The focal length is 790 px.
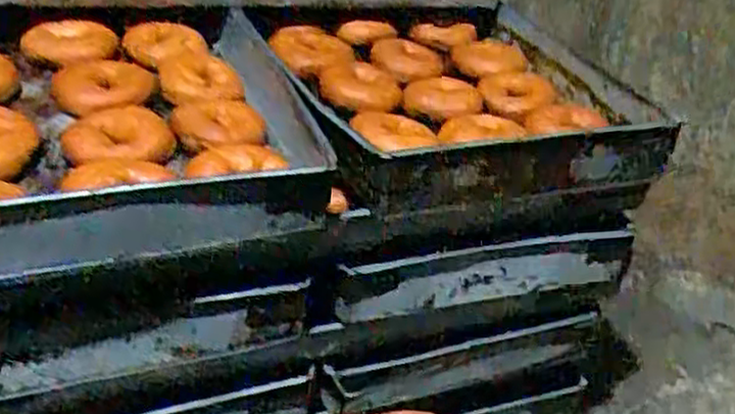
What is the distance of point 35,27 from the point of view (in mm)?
885

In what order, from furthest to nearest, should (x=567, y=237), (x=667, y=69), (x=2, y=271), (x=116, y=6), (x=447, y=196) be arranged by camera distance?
1. (x=667, y=69)
2. (x=116, y=6)
3. (x=567, y=237)
4. (x=447, y=196)
5. (x=2, y=271)

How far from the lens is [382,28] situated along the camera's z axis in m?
1.037

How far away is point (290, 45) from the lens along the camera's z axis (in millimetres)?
1021

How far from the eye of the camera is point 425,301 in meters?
0.811

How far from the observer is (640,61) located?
136.4 cm

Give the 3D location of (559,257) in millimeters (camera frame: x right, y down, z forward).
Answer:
(209, 54, 842)

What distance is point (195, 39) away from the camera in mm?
929

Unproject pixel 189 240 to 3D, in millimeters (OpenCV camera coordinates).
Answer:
(-145, 28, 649)

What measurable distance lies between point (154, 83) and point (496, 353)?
480 millimetres

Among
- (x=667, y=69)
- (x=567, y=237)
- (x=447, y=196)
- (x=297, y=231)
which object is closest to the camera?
(x=297, y=231)

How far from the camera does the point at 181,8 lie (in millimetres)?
949

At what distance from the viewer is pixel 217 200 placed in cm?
62.7

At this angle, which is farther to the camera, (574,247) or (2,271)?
(574,247)

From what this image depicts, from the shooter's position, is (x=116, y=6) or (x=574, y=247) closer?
(x=574, y=247)

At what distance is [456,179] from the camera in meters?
0.732

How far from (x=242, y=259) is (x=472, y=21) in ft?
1.867

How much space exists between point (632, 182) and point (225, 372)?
45.3 cm

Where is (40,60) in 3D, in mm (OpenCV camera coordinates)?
(-349, -156, 855)

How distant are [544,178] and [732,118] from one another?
764mm

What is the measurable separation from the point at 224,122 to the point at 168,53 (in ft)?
0.589

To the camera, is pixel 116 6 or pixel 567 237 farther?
pixel 116 6

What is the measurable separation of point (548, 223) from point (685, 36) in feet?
2.021
